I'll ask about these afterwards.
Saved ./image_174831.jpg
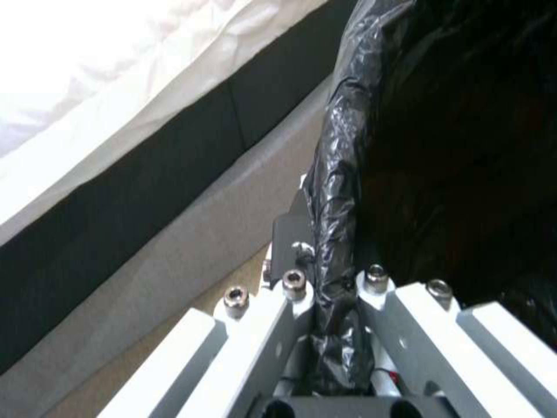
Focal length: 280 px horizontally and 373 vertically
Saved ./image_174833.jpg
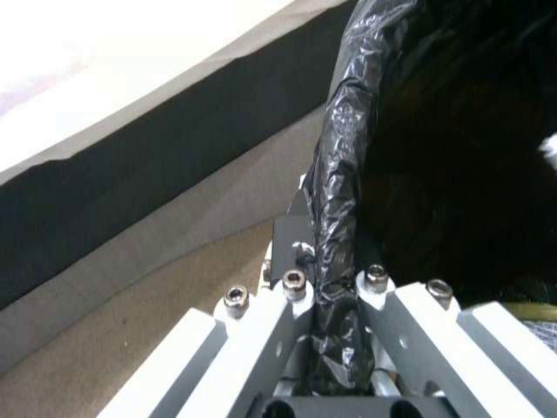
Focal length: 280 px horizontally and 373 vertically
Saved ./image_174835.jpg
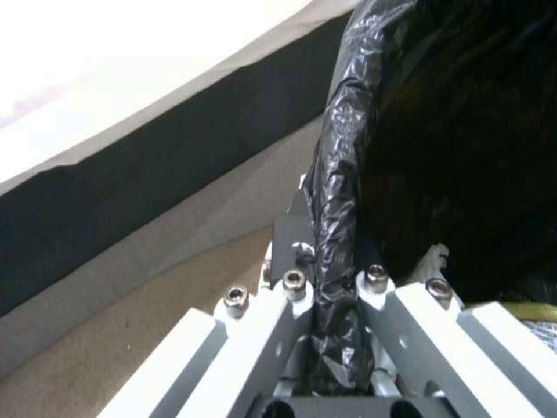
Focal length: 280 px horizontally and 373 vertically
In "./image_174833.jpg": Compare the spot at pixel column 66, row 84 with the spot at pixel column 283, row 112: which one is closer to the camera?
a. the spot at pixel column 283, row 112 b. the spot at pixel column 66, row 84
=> b
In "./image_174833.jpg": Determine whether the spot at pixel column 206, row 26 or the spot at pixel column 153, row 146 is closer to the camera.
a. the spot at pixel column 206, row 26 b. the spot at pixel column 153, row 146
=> a
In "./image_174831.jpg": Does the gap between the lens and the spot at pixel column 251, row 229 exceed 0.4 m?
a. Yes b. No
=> a
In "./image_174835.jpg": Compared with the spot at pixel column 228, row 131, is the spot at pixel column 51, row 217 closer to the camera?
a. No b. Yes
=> b
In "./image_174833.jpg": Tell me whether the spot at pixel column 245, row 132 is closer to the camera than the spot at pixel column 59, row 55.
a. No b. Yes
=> a
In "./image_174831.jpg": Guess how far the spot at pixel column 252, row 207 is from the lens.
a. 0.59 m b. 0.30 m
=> a
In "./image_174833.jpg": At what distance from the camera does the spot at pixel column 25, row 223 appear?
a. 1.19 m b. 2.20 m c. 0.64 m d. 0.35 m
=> d
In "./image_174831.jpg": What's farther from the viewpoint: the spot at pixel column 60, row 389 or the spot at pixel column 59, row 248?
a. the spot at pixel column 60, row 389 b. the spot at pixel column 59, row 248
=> a
